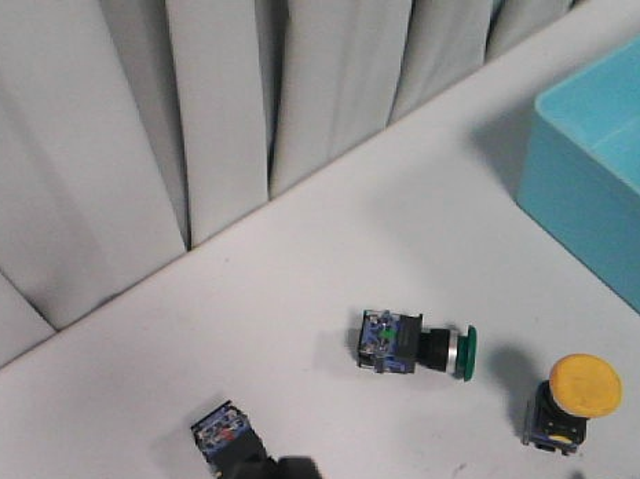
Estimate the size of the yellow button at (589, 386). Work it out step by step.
Actual size ≈ 3.9 cm
Opposite edges: (549, 386), (621, 386)
Size in pixels = 621 - 549 = 72 px
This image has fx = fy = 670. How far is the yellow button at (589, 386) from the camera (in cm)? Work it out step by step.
Distance = focal length × actual size / size in pixels = 670 × 3.9 / 72 = 36.3 cm
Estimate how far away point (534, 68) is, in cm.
60.1
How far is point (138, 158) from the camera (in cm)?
39.4
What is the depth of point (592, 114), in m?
0.513
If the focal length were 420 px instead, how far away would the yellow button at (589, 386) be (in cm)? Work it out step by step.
Distance = focal length × actual size / size in pixels = 420 × 3.9 / 72 = 22.8 cm
